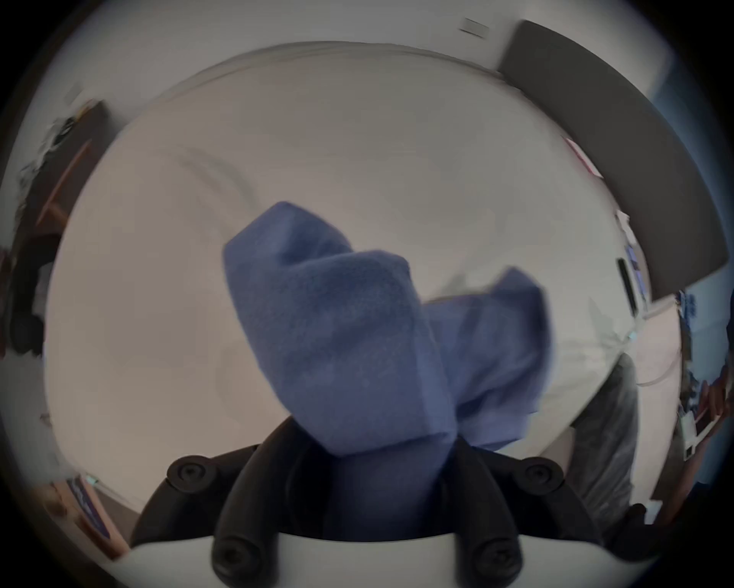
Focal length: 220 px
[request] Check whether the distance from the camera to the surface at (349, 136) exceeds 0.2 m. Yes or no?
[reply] yes
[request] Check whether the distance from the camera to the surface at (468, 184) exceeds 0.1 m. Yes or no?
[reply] yes
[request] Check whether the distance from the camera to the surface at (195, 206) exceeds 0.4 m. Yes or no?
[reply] no
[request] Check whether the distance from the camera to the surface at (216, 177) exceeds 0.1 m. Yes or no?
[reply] yes
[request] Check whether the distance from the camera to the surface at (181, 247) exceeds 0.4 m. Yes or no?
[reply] no
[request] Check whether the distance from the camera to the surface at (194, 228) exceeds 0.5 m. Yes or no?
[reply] no
